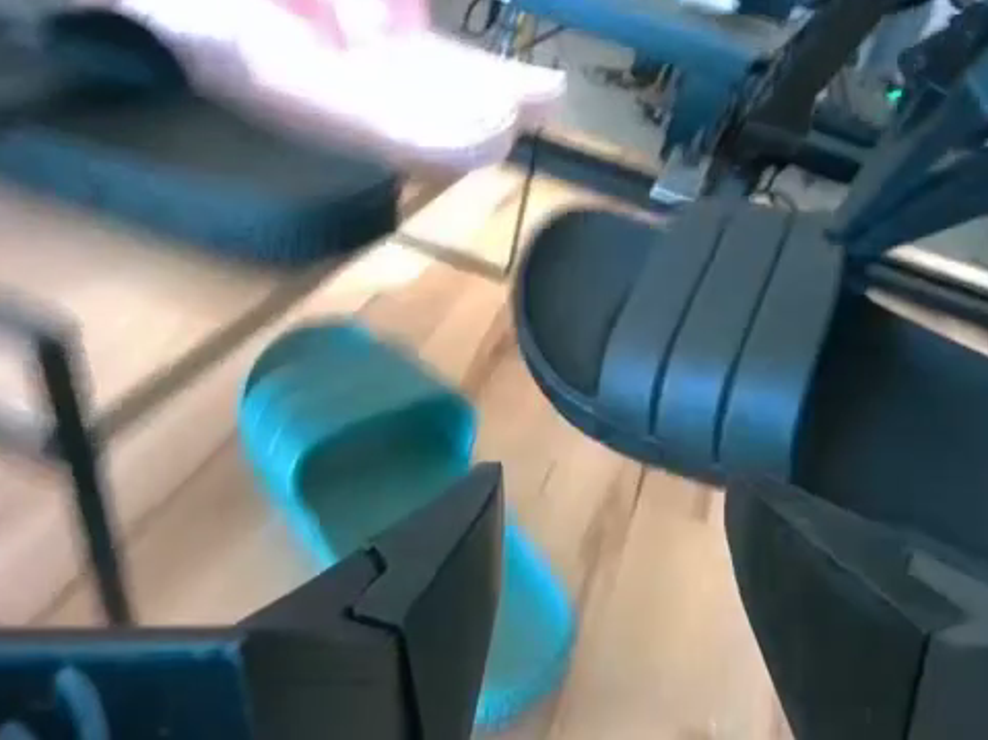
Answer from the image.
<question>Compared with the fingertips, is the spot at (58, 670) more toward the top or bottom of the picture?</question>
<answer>bottom</answer>
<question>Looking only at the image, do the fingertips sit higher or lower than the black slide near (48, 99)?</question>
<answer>lower</answer>
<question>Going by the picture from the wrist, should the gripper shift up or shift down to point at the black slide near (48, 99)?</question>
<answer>up</answer>
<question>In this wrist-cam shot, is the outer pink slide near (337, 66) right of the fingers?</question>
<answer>no</answer>
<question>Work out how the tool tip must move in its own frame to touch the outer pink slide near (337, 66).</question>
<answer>left by 0.124 m; up by 0.088 m; forward by 0.277 m</answer>
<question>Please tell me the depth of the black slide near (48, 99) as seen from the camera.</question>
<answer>0.256 m</answer>
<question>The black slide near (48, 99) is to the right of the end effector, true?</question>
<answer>no</answer>
